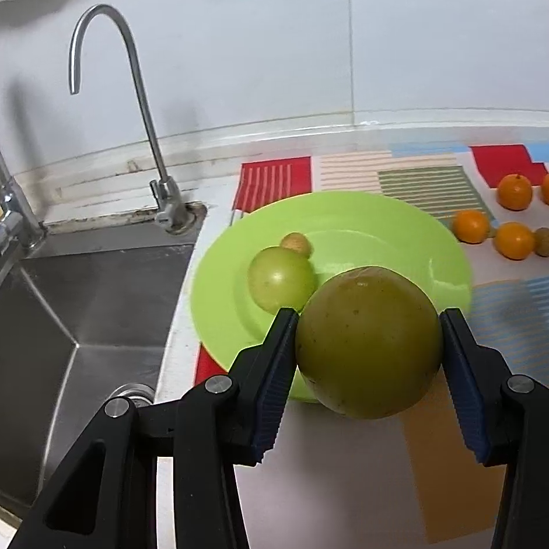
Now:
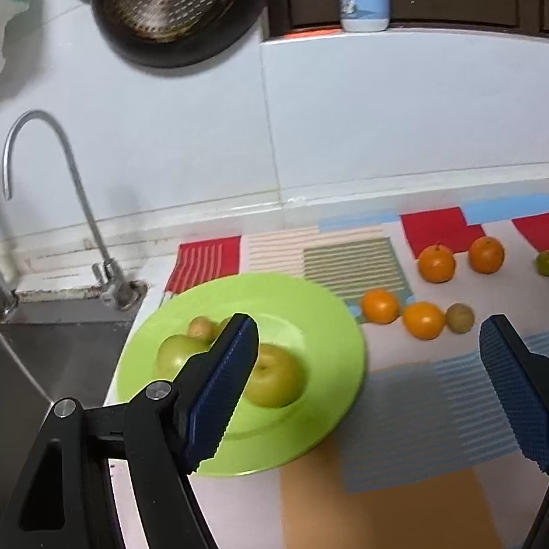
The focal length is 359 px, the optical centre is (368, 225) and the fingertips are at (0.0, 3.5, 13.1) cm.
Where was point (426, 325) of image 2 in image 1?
[519, 243]
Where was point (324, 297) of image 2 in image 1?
[418, 215]
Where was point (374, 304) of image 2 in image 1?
[468, 222]
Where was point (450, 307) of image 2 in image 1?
[537, 230]
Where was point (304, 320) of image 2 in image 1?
[400, 237]
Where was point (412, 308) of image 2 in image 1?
[503, 228]
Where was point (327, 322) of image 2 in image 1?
[424, 239]
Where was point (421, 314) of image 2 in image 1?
[513, 233]
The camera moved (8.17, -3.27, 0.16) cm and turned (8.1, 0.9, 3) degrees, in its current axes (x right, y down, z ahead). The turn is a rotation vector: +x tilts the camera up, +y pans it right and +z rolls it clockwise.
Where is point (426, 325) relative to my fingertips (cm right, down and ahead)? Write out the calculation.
Match in image 1: (519, 243)
Lens distortion: too large to triangulate
Estimated depth ≈ 29.2 cm
Right of the camera ≈ 4.9 cm
Down from the camera ≈ 8.4 cm
Offset = (right, down, depth) − fingertips = (4.9, 8.4, 29.2) − (0.0, 3.5, 13.1) = (4.9, 4.9, 16.1) cm
Between the fingers? no
